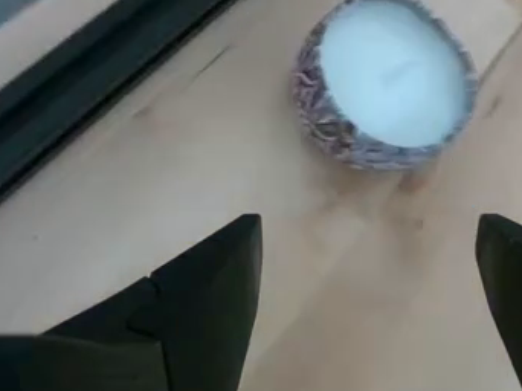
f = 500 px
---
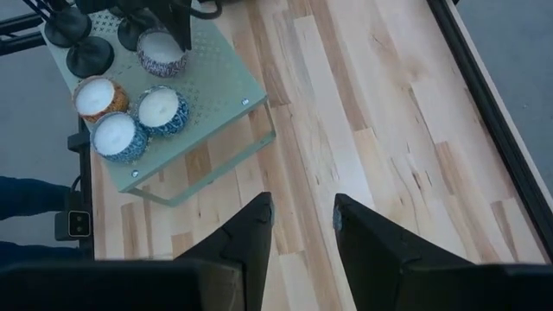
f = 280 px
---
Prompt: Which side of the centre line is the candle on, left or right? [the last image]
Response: Left.

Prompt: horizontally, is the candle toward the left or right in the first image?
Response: Right.

